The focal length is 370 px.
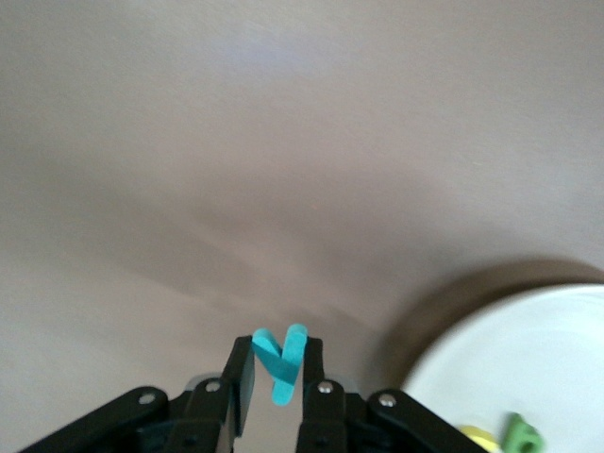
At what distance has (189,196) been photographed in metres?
0.197

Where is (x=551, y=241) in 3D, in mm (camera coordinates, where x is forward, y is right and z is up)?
(205, 140, -7)

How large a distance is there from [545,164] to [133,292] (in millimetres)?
241

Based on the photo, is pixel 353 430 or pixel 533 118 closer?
pixel 353 430

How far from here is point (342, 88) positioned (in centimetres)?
18.0

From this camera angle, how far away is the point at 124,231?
0.667 feet

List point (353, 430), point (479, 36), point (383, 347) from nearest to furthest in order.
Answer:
point (353, 430) < point (479, 36) < point (383, 347)

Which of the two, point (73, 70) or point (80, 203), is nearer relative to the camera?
point (73, 70)

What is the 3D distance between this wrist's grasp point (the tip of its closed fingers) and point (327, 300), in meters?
0.061

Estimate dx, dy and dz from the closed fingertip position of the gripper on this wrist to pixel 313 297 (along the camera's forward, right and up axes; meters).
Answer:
(0.052, 0.016, 0.019)

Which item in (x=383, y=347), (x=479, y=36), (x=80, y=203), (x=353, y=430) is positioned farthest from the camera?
(x=383, y=347)

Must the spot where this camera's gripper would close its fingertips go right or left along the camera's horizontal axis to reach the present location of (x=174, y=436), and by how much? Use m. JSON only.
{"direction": "left", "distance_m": 0.021}

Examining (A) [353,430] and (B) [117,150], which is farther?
(B) [117,150]

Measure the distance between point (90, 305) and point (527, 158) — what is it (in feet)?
0.857

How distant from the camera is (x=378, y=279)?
8.35 inches

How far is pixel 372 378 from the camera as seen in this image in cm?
23.4

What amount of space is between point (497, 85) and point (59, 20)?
213mm

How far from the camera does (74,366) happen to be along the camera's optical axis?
232 mm

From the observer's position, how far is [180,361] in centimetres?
23.0

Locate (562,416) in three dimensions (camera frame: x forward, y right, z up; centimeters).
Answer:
(23.9, 17.1, -12.5)

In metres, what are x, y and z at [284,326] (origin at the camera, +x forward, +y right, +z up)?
(0.222, -0.012, -0.060)

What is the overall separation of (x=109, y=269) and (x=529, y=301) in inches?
9.13

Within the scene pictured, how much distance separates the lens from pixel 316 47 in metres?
0.174

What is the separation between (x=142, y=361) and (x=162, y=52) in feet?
0.598

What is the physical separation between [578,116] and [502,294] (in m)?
0.104

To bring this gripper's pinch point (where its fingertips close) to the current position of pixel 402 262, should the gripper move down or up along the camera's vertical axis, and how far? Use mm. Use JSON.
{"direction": "up", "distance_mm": 40}

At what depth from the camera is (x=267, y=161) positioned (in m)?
0.191
